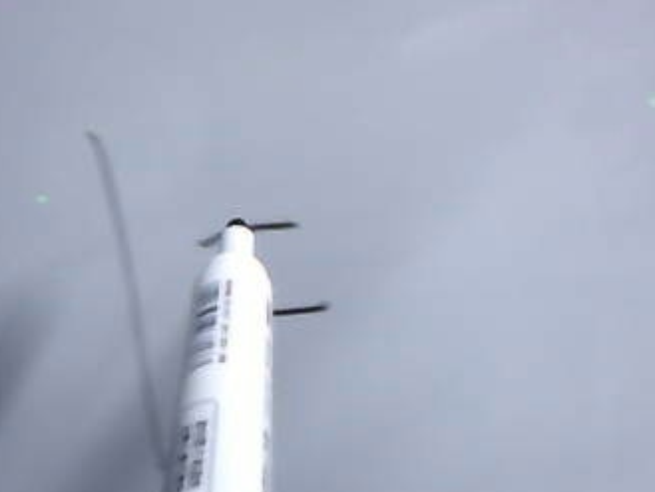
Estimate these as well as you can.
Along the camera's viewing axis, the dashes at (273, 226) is 26.9 centimetres out.
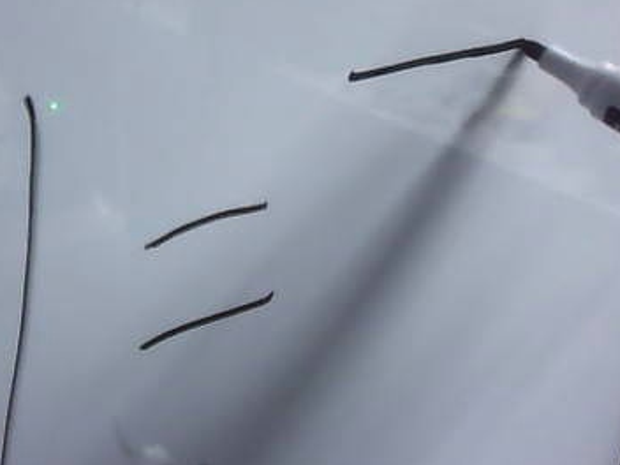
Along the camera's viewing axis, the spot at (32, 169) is 15.9 centimetres out.
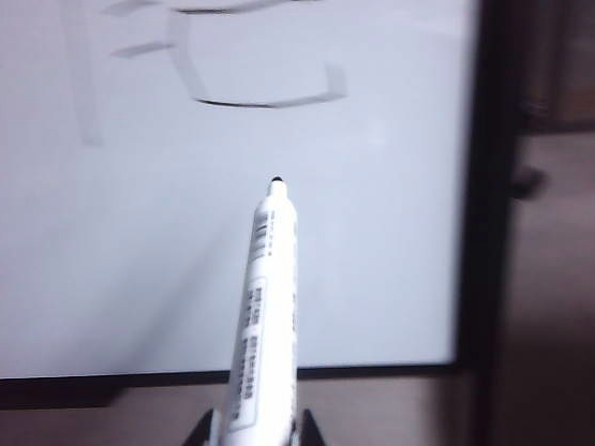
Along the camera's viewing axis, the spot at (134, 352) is 47.6 centimetres out.
